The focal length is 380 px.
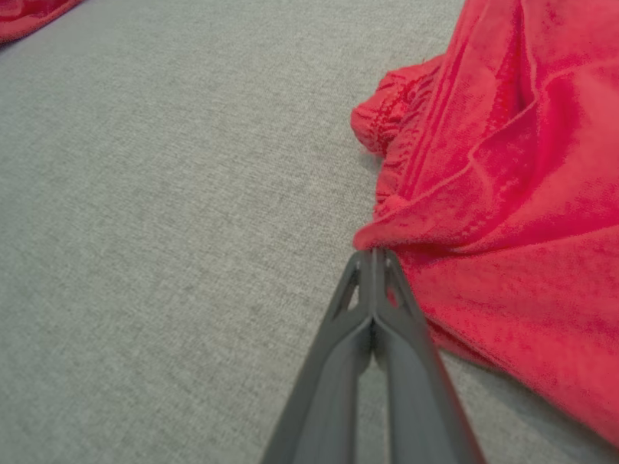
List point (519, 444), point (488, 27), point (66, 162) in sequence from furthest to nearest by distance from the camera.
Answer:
point (66, 162) → point (488, 27) → point (519, 444)

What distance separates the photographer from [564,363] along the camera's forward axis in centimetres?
8.3

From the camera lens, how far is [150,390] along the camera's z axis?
0.409 ft

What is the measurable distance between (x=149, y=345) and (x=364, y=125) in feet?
0.342

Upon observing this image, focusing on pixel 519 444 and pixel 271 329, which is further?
pixel 271 329

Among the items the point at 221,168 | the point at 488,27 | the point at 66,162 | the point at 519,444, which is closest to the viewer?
the point at 519,444

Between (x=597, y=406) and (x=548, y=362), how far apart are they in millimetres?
13

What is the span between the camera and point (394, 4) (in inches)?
8.57

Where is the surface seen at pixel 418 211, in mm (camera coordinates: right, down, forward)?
(29, -5, 99)

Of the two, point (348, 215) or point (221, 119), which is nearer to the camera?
point (348, 215)

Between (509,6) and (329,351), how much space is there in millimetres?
123

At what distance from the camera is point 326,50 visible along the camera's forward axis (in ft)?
0.669

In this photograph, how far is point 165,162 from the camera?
181 millimetres

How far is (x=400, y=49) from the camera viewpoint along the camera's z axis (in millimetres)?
187

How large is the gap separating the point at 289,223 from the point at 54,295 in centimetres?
9.7

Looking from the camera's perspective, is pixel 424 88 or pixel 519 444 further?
pixel 424 88

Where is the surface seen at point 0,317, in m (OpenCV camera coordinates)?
(-0.122, 0.034, 0.162)

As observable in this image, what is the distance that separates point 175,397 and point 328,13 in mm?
222

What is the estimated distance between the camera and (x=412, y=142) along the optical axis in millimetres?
116

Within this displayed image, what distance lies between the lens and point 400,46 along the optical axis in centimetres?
18.8

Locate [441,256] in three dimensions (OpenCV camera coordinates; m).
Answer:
(0.038, 0.007, 0.104)

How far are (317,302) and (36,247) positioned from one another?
13.3cm

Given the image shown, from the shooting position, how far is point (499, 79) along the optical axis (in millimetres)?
111
